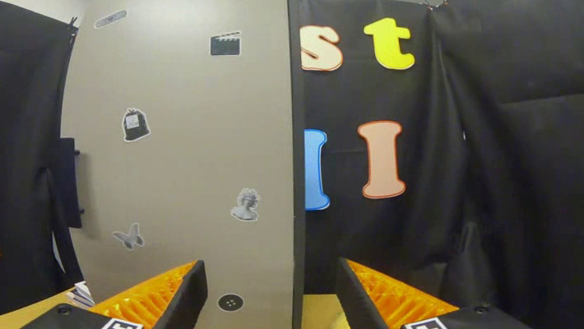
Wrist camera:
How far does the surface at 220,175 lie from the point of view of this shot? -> 34.0 centimeters
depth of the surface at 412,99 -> 87.2 centimeters
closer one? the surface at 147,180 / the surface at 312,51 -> the surface at 147,180
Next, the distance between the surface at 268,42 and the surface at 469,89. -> 76.6 centimeters
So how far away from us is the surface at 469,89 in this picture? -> 72.6 centimeters
